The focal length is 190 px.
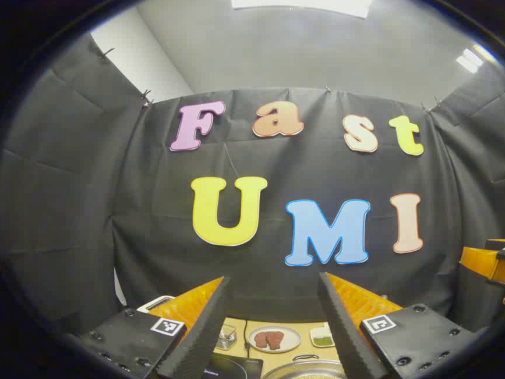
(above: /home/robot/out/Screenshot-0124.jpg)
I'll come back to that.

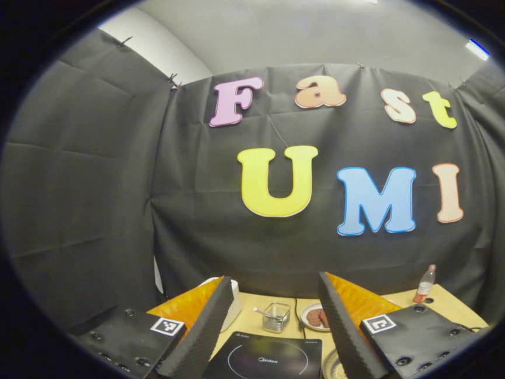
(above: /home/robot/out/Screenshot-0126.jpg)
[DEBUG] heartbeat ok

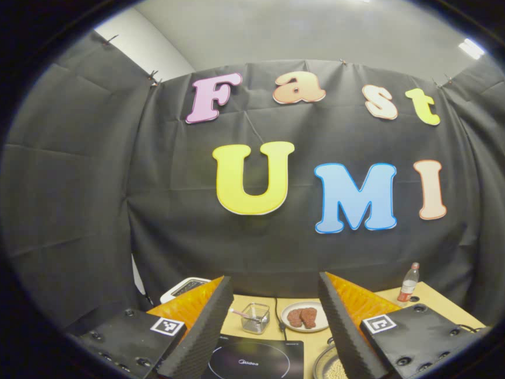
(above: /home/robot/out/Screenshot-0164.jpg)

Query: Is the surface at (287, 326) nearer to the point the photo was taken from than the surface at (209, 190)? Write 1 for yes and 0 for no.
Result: 1
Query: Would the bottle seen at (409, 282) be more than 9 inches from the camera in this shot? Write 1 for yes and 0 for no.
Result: 1
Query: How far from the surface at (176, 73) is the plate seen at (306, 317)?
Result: 113.7 inches
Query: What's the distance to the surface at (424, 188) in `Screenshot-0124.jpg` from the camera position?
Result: 26.3 inches
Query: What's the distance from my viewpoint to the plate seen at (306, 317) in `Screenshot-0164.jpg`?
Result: 21.0 inches
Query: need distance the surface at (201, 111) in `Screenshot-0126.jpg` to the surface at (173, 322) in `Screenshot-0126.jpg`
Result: 43.4 inches
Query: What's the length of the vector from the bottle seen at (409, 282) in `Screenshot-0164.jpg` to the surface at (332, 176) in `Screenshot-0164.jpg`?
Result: 24.1 inches
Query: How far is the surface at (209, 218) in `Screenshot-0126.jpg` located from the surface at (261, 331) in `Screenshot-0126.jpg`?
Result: 23.9 inches
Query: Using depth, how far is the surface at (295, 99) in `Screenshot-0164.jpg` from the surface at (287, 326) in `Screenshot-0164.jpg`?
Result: 43.3 inches
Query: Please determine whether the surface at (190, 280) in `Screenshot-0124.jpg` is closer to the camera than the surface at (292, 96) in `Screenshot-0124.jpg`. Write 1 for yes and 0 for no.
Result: 1
